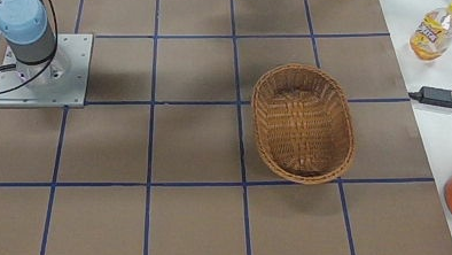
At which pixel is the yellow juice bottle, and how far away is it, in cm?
(433, 36), 127.3 cm
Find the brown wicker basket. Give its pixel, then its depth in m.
(304, 123), 1.119 m
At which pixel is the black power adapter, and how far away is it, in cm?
(450, 99), 125.1 cm
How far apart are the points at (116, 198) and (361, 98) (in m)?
0.72
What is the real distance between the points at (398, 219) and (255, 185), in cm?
34.7
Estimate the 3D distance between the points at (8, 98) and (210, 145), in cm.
57.6
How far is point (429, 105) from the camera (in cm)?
125.7
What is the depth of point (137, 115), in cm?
115.8
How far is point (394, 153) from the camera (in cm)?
109.4
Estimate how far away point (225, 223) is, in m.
1.01
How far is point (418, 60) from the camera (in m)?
1.34
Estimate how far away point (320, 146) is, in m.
1.09
